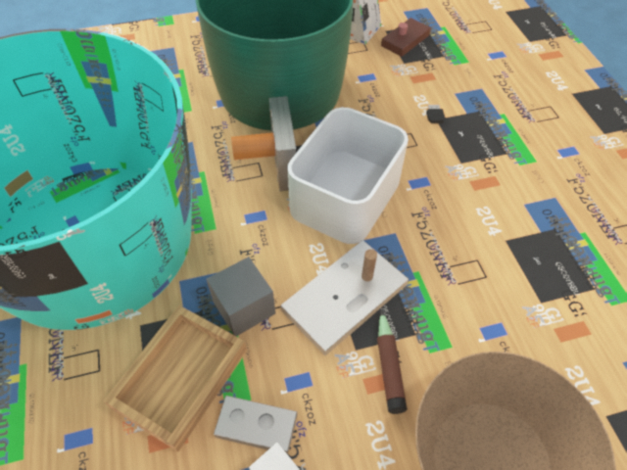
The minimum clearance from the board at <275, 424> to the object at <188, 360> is 0.010 m.
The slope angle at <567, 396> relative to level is 74°.
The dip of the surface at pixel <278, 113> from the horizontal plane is 0°.
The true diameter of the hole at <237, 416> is 0.012 m.
